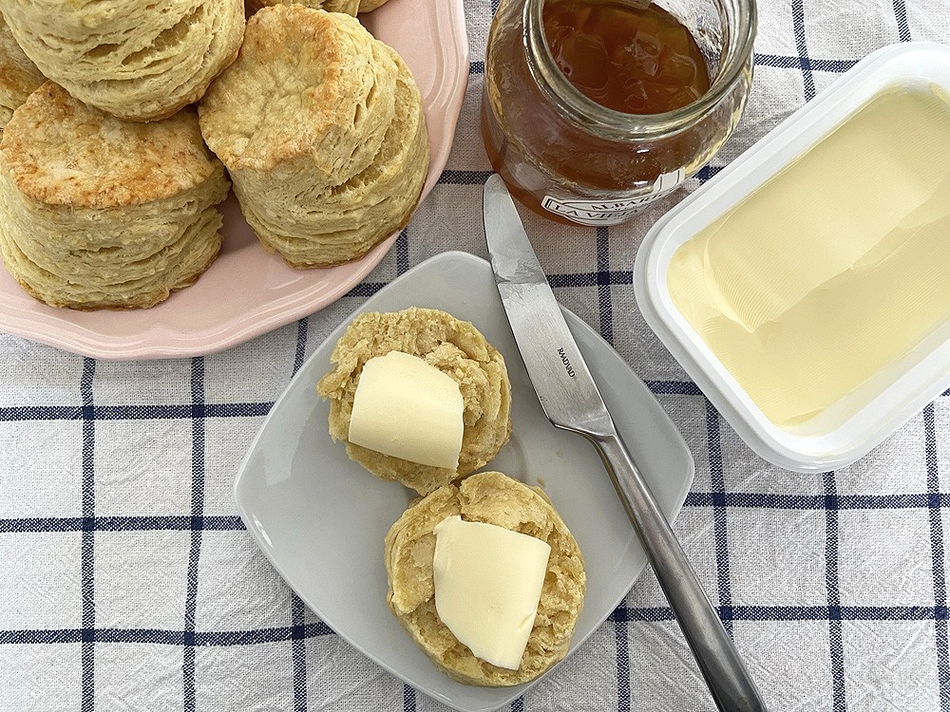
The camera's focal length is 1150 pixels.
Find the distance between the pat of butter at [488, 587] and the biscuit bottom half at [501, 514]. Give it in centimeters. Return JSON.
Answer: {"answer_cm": 2.6}
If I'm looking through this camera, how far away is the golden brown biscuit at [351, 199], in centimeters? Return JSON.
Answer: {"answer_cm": 36.6}
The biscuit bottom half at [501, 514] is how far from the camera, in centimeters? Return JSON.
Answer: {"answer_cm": 38.8}
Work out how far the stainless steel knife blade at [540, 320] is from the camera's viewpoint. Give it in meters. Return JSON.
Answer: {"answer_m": 0.404}
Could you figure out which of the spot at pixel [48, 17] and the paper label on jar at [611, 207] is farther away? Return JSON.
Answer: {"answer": "paper label on jar at [611, 207]"}
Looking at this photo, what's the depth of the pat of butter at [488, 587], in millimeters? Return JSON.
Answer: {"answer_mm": 376}
